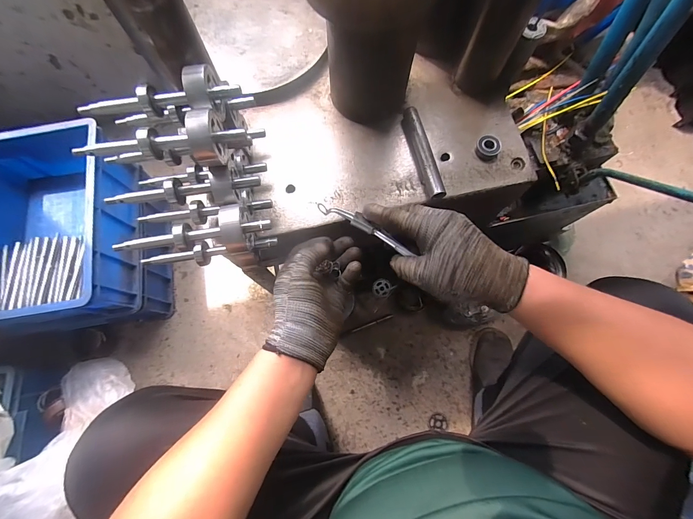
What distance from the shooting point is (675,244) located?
89.0 centimetres

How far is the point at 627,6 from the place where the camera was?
1.319 feet

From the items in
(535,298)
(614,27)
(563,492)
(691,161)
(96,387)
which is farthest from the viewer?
(691,161)

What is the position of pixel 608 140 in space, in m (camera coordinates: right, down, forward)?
(0.457, -0.208, 0.540)

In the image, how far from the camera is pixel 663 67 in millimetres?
1032

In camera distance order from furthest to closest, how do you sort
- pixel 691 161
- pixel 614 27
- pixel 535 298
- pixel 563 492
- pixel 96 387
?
pixel 691 161, pixel 96 387, pixel 614 27, pixel 563 492, pixel 535 298

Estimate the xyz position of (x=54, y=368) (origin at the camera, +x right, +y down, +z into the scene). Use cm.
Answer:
(-73.0, 27.3, 77.2)

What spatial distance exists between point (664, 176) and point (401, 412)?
40.97 inches

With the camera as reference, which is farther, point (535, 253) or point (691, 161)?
point (691, 161)

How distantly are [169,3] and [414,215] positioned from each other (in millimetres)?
309

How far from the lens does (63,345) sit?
0.79 meters

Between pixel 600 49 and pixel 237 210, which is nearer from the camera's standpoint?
pixel 237 210

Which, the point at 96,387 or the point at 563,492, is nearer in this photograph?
the point at 563,492

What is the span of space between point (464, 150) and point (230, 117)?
0.32 metres

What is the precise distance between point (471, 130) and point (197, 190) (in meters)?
0.39

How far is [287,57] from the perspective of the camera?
46.7cm

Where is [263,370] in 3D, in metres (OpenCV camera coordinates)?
(-0.079, 0.106, 0.295)

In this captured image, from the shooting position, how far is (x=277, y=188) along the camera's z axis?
432mm

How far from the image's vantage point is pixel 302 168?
44.5cm

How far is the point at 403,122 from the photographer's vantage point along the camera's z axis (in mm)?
455

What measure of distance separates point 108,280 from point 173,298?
8.05 inches

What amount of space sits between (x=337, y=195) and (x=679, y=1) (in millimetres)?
444

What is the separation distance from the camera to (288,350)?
0.974 feet
